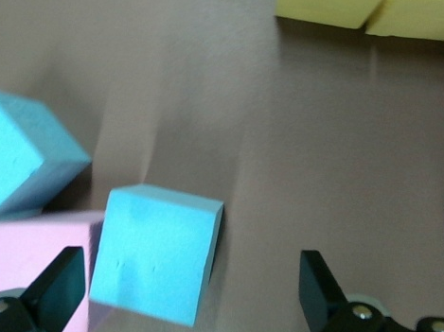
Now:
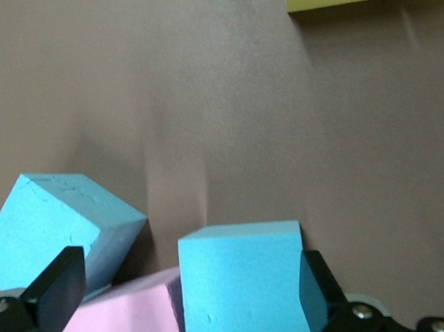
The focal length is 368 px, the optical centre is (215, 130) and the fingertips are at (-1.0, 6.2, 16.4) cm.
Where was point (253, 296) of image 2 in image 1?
[161, 255]
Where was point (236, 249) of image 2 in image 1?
[159, 212]
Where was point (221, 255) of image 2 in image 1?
[144, 214]
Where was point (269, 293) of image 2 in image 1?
[174, 257]
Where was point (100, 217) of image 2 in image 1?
[47, 150]
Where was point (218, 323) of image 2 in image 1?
[123, 269]
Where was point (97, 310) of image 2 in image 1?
[22, 230]
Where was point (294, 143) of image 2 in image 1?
[242, 134]
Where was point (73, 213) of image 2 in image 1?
[22, 140]
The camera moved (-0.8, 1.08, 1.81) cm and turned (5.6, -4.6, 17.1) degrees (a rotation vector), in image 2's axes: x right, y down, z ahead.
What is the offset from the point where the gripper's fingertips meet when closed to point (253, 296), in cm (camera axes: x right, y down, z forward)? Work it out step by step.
In image 1: (161, 255)
Lens distortion: small, but there's too little parallax to triangulate reliably
Depth by eye ≈ 16.8 cm
Right of the camera = (x - centre x) × depth / focal length = (253 - 215) × 16.8 / 368 = 1.7 cm
Down from the camera = (y - centre y) × depth / focal length = (296 - 130) × 16.8 / 368 = 7.6 cm
From the fingertips = (right, down, depth) - fingertips = (1.7, 7.6, 16.8) - (-1.0, 6.2, 16.4) = (2.7, 1.4, 0.4) cm
If I closed now, would that point be between the fingertips? maybe
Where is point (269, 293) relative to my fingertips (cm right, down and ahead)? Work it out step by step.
In image 1: (174, 257)
Lens distortion: small
With the camera's turn undone = (174, 257) rotated by (-5.6, 4.6, -17.1) degrees = (248, 300)
Parallax in x = 248 - 269 = -21 px
Pixels from centre = 248 - 215 = 33 px
Depth = (focal length × move right - pixels from centre × move ahead) / parallax = (368 × (-0.8) - 33 × 1.81) / (-21) = (-294.4 - 59.73) / (-21) = -354.13 / (-21) = 16.9 cm
Right of the camera = (x - centre x) × depth / focal length = (269 - 215) × 16.9 / 368 = 2.5 cm
Down from the camera = (y - centre y) × depth / focal length = (293 - 130) × 16.9 / 368 = 7.5 cm
From the fingertips = (right, down, depth) - fingertips = (2.5, 7.5, 16.9) - (-1.0, 6.2, 16.4) = (3.5, 1.3, 0.5) cm
If I closed now, would that point be between the fingertips? maybe
